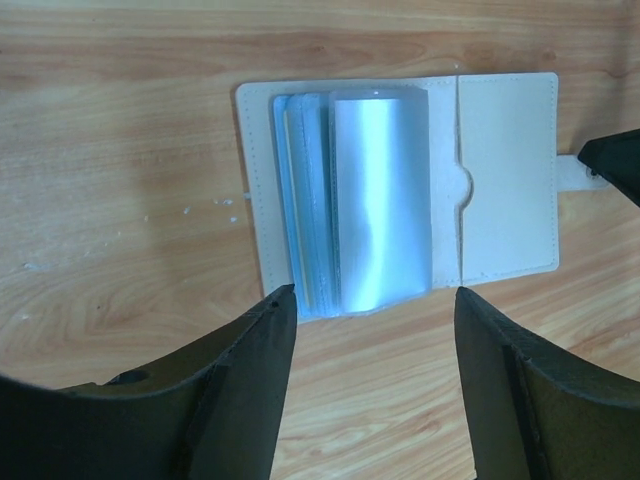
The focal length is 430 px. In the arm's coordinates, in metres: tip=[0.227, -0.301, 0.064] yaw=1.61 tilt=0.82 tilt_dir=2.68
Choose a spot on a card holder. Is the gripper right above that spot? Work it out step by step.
Card holder: at (507, 180)
Where the gripper would land: (326, 265)
Offset right in the image ≈ 0.104 m
Offset up in the image ≈ 0.036 m
Image right, in the arm's axes = (cos(yaw), sin(yaw)) = (cos(1.61), sin(1.61)) = (-0.039, 0.999)
Image up, in the arm's axes = (-sin(yaw), cos(yaw)) = (-0.999, -0.039)
Move = offset right × image right + offset up × image up = 0.104 × (-0.039, 0.999) + 0.036 × (-0.999, -0.039) = (-0.040, 0.102) m
Target = tip + move = (0.227, -0.301) + (-0.040, 0.102) = (0.187, -0.199) m
Distance to move = √((-0.040)² + 0.102²) = 0.110 m
Lined up (within 0.02 m)? 0.110 ≥ 0.02, so no
